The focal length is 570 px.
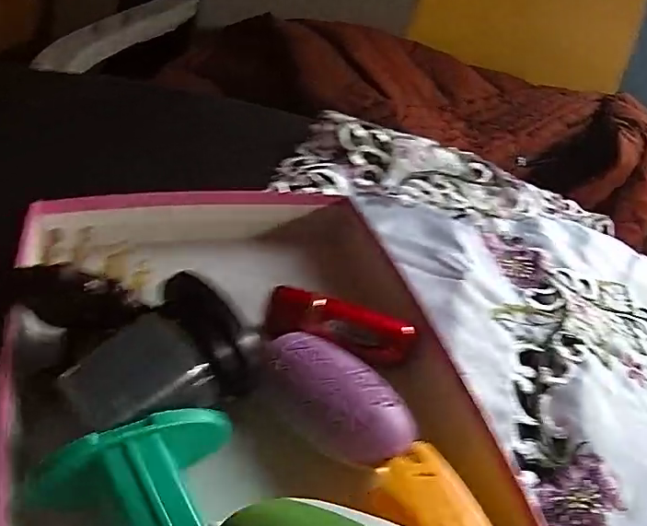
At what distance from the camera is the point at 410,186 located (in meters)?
0.448

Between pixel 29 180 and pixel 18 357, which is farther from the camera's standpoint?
pixel 29 180

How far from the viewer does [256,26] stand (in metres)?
0.850

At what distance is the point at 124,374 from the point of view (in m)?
0.187

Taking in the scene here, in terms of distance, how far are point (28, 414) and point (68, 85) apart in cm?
40.1

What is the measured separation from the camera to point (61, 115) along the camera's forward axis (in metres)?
0.441

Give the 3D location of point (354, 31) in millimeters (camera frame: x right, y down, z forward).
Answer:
(49, -363, 828)

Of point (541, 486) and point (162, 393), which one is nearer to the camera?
point (162, 393)

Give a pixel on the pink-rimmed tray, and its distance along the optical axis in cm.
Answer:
(412, 291), 28.2 cm

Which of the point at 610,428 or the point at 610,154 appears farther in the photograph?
the point at 610,154

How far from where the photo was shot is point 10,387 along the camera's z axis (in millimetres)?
191

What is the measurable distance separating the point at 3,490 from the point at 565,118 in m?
0.810

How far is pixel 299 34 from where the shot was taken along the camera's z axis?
2.621 ft

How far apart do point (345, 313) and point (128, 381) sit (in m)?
0.111

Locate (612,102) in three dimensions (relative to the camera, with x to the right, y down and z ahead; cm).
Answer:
(44.1, -27.7, 78.5)

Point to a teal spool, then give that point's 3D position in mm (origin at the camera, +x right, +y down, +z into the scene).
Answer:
[136, 457], at (-60, 60, 166)

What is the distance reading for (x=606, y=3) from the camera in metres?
0.863

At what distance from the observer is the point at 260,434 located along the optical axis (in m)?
0.225

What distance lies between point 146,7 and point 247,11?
7.41 inches
